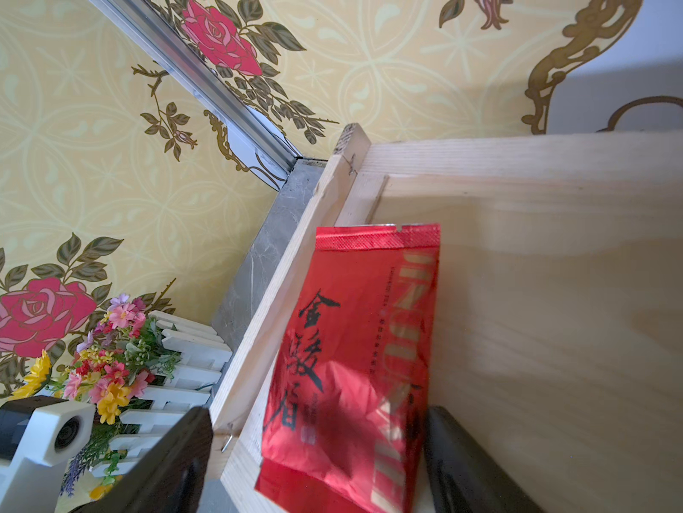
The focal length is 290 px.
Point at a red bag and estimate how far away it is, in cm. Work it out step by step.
Pixel: (373, 273)
Edge pixels: (277, 357), (427, 377)
Size in the image = √((427 − 277)² + (377 − 357)²) = 151 px
Actual size ≈ 5.3 cm
Distance from the camera = focal length × actual size / size in the image = 290 × 5.3 / 151 = 10.2 cm
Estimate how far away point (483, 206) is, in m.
0.116
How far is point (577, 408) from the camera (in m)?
0.080
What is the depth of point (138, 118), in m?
0.463
